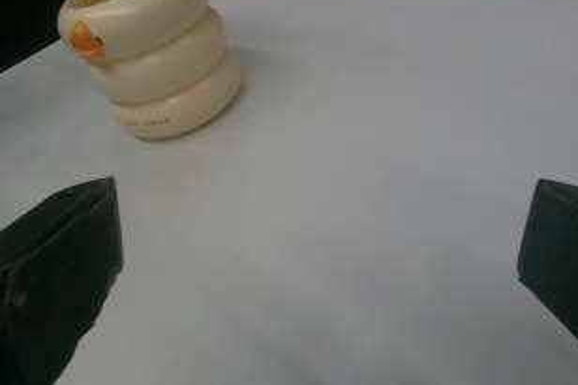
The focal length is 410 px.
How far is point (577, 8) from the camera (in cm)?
27.6
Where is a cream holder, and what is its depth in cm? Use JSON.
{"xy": [137, 21], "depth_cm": 23.6}
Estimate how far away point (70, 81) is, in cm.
43.4
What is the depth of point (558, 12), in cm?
27.9
